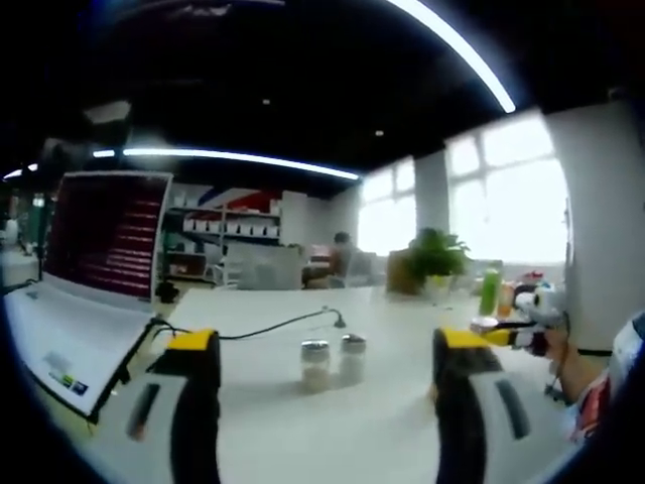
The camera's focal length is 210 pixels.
Depth reading at the point at (188,245), in centimeters? Return JSON. -> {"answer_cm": 414}
Where along the depth axis is the point at (441,199), counting from the camera, in centimeters? Return JSON. -> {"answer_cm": 264}
What is the distance between the camera and the point at (459,296), in centimeters? Return JSON. -> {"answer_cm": 102}
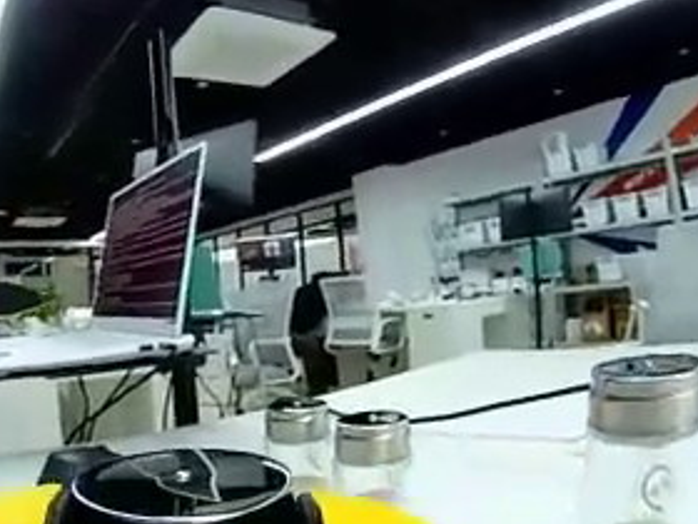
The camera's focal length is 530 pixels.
Depth reading at the point at (395,1), in centimeters? Return JSON. -> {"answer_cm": 331}
Where along the depth axis is the point at (452,155), counting from the camera, in centimeters? Return JSON. -> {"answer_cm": 576}
What is the distance between the camera and the point at (270,193), in centimeters? Return JSON. -> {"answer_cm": 574}
